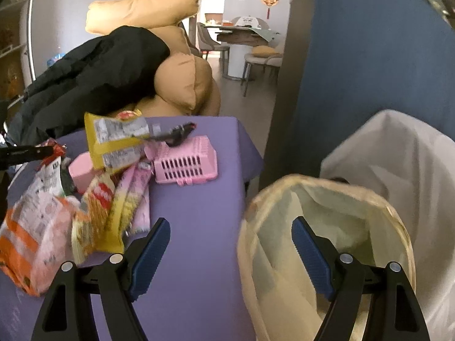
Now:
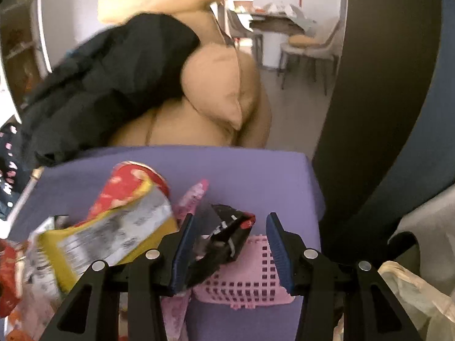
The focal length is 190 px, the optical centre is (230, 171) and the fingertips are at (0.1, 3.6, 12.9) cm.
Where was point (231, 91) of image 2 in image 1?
[189, 83]
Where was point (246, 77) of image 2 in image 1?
[200, 73]
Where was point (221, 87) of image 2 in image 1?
[182, 82]
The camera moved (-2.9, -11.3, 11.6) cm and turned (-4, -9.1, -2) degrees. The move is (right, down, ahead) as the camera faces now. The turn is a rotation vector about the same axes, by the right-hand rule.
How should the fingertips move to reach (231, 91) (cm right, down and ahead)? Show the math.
Match in image 1: (189, 83)
Lens distortion: too large to triangulate
Depth ≈ 30.1 cm
Right of the camera ≈ 0.1 cm
Down from the camera ≈ -13.5 cm
From the fingertips = (right, down, depth) − fingertips = (0.1, -13.5, 30.1) − (0.1, 3.6, 12.9) = (0.0, -17.1, 17.2) cm
If I closed now, would that point be between the fingertips? no
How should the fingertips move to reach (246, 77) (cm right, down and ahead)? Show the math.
Match in image 1: (200, 73)
Lens distortion: too large to triangulate
Depth ≈ 30.5 cm
Right of the camera ≈ 2.8 cm
Down from the camera ≈ -16.6 cm
From the fingertips = (right, down, depth) − fingertips = (2.8, -16.6, 30.5) − (0.1, 3.6, 12.9) = (2.7, -20.2, 17.6) cm
If I closed now, would that point be between the fingertips? no
